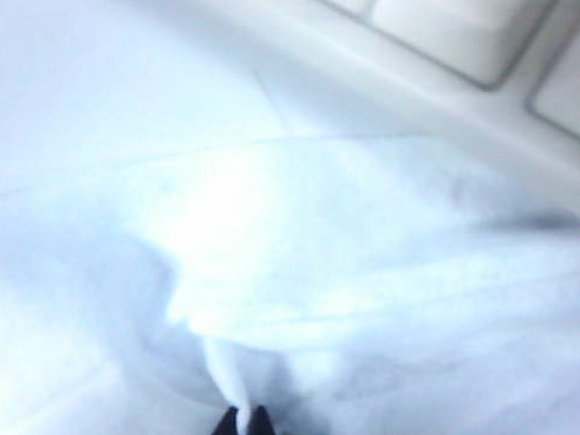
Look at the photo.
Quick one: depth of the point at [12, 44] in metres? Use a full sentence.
The camera is separated from the point at [12, 44] by 0.128 metres.
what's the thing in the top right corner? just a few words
Pale, keyboard-like object
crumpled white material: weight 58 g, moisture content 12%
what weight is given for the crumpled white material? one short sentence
The crumpled white material is listed at 58 g.
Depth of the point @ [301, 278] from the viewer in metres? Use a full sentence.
The depth of the point @ [301, 278] is 0.108 metres.
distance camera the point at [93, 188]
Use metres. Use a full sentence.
The range from the camera to the point at [93, 188] is 0.114 metres.
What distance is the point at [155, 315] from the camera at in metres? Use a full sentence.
The point at [155, 315] has a depth from the camera of 0.109 metres.
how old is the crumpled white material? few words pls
Can't tell from the photo.
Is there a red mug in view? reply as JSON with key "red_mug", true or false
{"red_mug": false}
